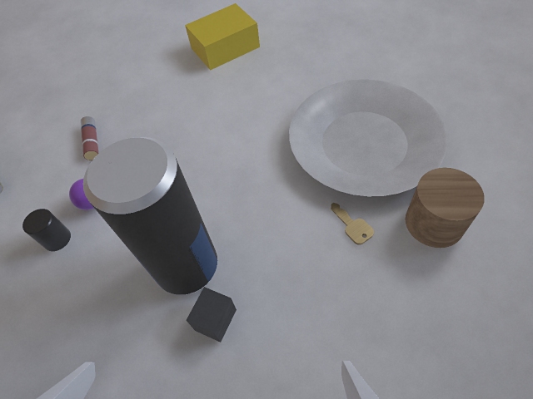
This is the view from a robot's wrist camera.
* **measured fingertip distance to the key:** 21 cm
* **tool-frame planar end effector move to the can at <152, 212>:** 4 cm left, 5 cm up
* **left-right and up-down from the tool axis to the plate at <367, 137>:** 12 cm right, 9 cm up
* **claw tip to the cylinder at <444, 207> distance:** 21 cm
